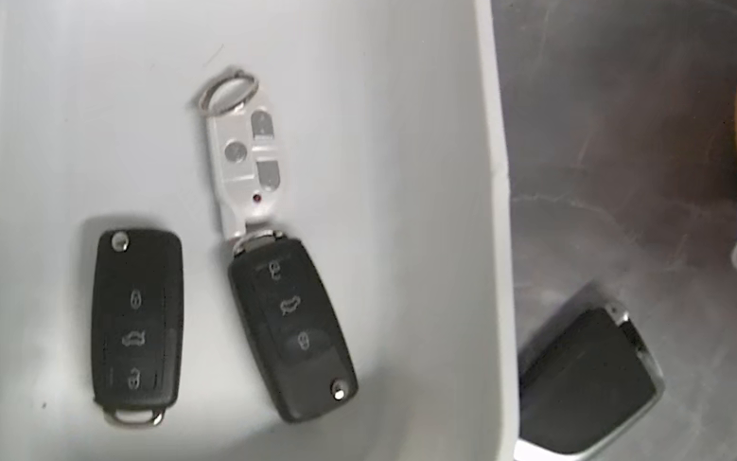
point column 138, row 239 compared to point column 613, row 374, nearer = Point column 138, row 239
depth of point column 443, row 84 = 25.5 centimeters
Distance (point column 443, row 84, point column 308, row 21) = 7.2 centimeters
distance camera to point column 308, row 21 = 28.7 centimeters
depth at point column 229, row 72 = 26.9 centimeters
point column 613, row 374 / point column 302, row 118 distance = 15.8 centimeters
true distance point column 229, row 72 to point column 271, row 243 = 7.4 centimeters
